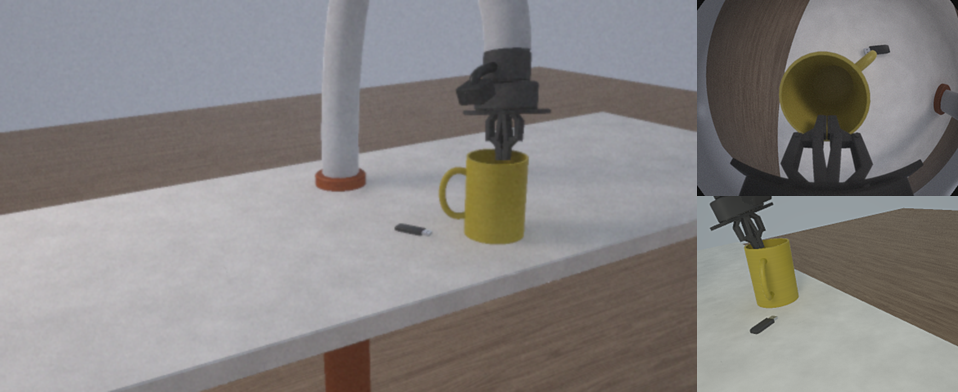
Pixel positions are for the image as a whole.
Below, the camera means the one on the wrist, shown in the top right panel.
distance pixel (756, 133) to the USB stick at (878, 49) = 71.9 inches
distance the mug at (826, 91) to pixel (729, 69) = 79.3 inches
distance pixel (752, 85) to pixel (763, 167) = 80.2 inches
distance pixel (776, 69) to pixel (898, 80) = 41.5 inches
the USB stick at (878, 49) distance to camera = 5.9 inches
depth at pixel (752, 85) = 40.2 inches
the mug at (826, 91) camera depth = 7.4 inches
